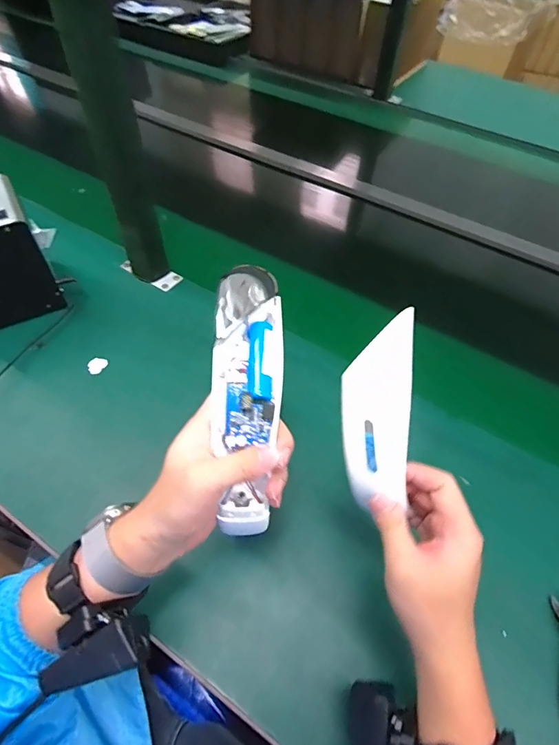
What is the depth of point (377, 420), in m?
0.298
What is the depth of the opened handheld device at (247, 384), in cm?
32.2
